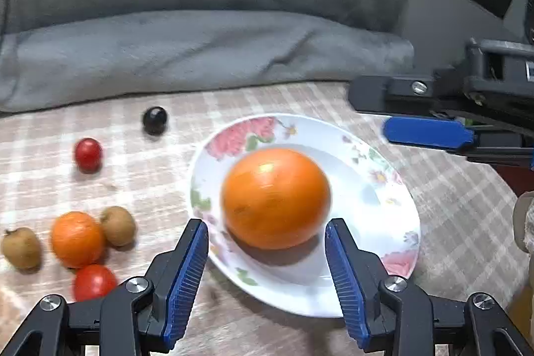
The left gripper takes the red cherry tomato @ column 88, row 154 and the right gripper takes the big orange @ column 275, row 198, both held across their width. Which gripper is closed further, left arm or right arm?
left arm

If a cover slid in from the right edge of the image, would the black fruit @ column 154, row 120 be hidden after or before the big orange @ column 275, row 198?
after

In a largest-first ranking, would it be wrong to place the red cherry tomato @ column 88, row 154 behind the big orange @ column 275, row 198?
no

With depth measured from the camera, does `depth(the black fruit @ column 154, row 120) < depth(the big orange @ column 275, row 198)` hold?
no

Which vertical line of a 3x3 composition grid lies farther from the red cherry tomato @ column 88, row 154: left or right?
right

